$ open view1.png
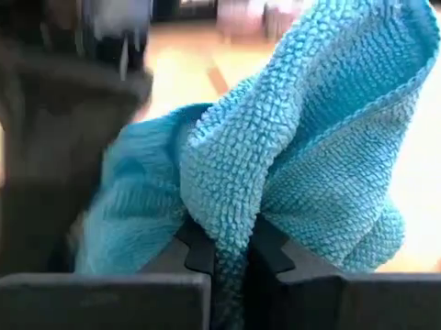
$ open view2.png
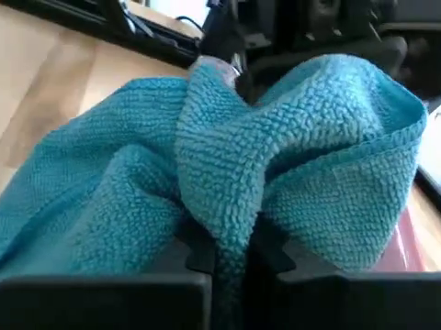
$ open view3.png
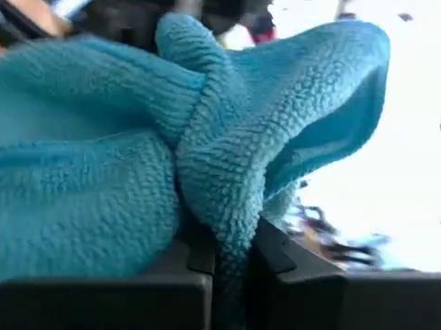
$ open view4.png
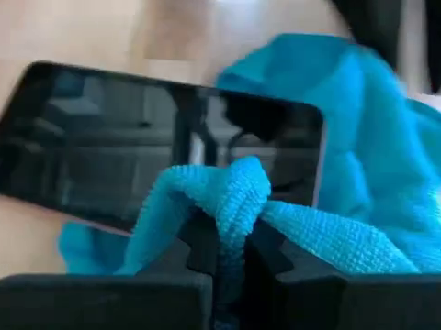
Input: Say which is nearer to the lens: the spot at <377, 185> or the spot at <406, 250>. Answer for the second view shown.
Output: the spot at <377, 185>
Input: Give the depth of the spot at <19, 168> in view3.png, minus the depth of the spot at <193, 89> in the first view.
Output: -241 millimetres
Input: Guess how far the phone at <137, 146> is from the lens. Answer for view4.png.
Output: 148 millimetres
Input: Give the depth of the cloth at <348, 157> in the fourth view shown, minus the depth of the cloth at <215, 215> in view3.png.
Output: 55 millimetres
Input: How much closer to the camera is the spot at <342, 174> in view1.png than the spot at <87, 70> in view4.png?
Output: 72 millimetres
